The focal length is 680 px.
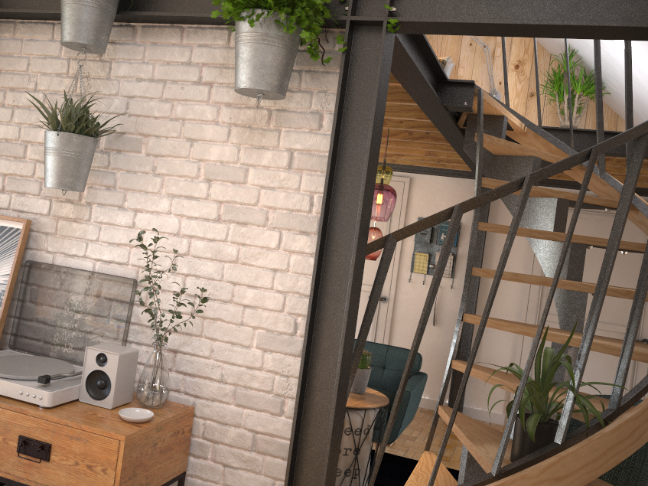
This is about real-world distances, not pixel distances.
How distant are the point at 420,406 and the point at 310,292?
5034mm

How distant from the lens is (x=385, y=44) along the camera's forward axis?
219 centimetres

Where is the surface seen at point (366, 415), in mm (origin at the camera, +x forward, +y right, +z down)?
(4223, 263, 1066)

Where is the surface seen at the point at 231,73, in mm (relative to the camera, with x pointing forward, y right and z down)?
(2453, -338, -621)

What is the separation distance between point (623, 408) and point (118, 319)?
1879 millimetres

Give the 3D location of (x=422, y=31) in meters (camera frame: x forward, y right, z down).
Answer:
(2.25, 0.33, -0.70)

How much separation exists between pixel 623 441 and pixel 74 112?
229 centimetres

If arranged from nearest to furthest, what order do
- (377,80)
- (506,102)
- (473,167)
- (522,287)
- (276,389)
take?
(377,80)
(276,389)
(506,102)
(473,167)
(522,287)

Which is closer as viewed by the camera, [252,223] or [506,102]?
[252,223]

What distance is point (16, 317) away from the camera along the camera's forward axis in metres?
2.67

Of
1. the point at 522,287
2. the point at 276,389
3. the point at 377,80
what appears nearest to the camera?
the point at 377,80

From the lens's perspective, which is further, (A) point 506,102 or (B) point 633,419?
(A) point 506,102

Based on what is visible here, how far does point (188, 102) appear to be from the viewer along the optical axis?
2.51 meters

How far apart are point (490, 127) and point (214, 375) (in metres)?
2.30

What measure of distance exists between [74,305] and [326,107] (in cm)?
124

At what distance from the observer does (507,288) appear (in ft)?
22.0

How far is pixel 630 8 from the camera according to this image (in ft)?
6.60

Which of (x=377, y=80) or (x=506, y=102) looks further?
(x=506, y=102)

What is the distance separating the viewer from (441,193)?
22.7 feet

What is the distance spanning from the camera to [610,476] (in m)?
3.30

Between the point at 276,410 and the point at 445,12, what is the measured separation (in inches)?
57.1

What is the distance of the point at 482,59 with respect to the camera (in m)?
6.79

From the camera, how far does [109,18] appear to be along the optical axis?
2.42 metres
